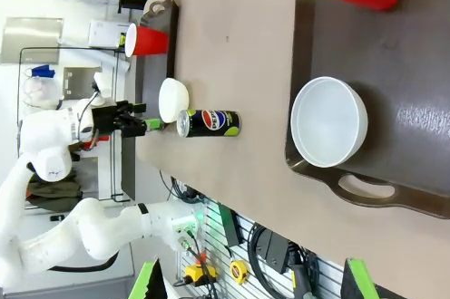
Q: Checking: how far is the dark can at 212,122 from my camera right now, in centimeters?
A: 59.8 cm.
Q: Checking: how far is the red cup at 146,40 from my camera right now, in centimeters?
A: 81.5 cm.
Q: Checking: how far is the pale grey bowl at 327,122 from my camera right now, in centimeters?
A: 44.9 cm.
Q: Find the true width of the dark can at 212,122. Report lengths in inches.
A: 1.9 in.
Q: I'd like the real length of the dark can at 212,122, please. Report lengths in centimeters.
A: 12.3 cm.
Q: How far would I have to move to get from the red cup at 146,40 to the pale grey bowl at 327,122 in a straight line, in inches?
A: 23.9 in.
